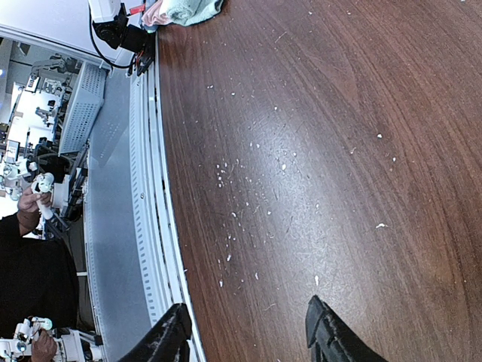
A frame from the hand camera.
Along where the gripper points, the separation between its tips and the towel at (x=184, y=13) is 38.8 centimetres.
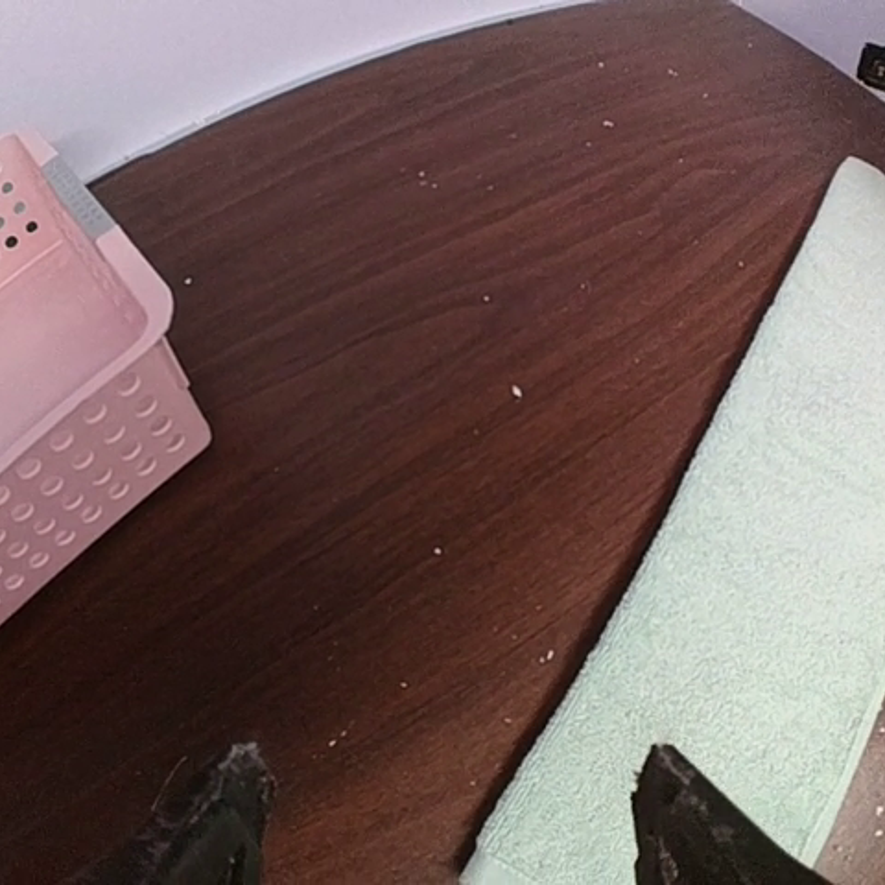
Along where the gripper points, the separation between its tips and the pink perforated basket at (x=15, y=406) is 18.5 centimetres.
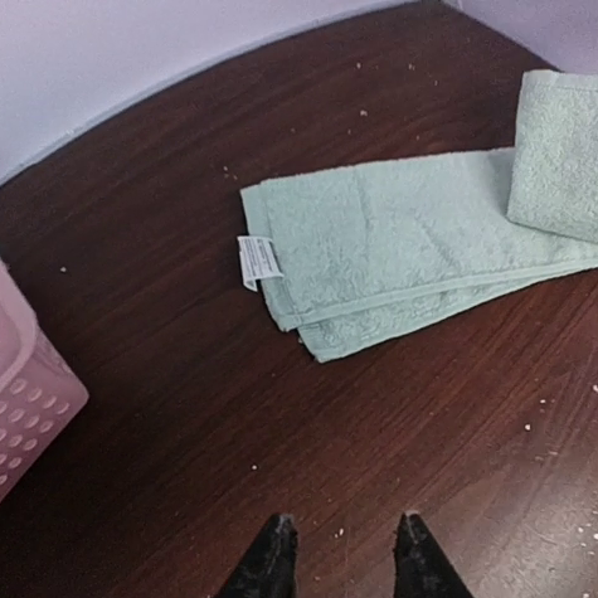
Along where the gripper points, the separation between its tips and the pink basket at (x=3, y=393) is 5.2 centimetres.
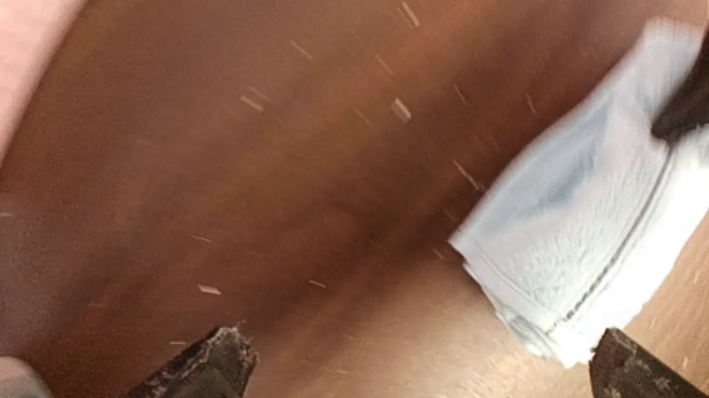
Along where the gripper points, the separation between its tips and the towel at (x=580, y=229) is 5.0 centimetres.
